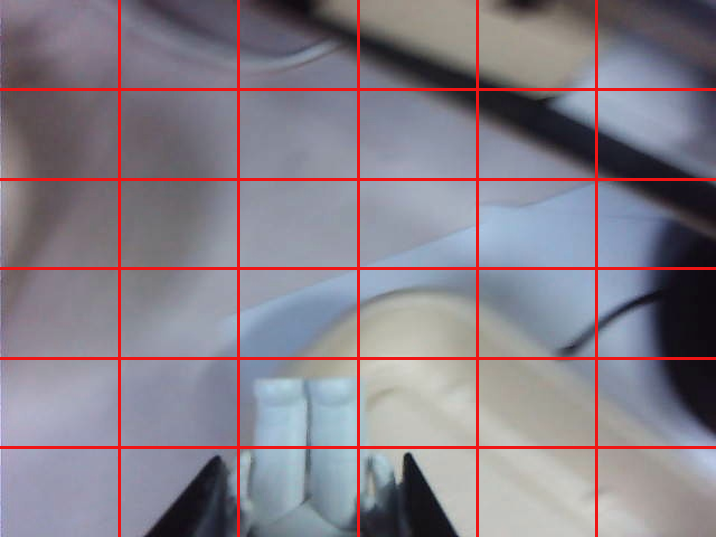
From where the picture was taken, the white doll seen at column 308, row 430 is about 9.5 centimeters away.
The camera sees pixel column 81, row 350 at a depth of 18.9 centimeters.
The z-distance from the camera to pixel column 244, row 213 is 20.6 centimeters.
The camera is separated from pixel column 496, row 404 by 19.0 centimeters.
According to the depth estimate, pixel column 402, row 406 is 19.5 centimeters from the camera.
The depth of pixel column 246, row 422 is 19.1 centimeters.
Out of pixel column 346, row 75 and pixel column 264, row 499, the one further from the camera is pixel column 346, row 75.
